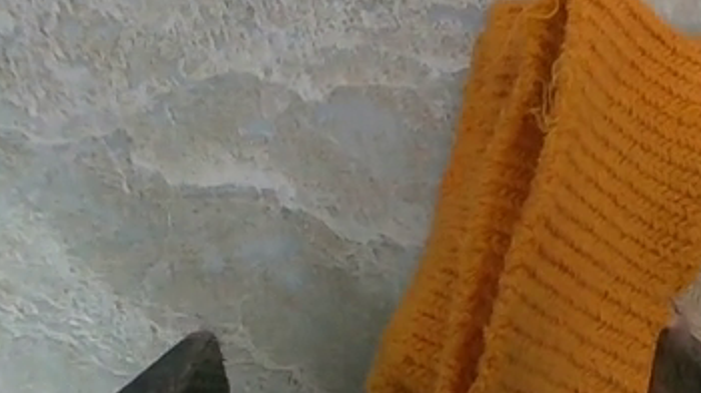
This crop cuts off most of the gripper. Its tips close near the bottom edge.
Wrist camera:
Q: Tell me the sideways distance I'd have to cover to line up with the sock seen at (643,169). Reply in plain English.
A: The arm's lateral step to align the jaws with the sock seen at (643,169) is 3.3 centimetres to the right.
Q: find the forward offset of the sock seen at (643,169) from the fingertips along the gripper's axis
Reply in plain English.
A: The approach depth from the fingertips to the sock seen at (643,169) is about 3.8 centimetres.
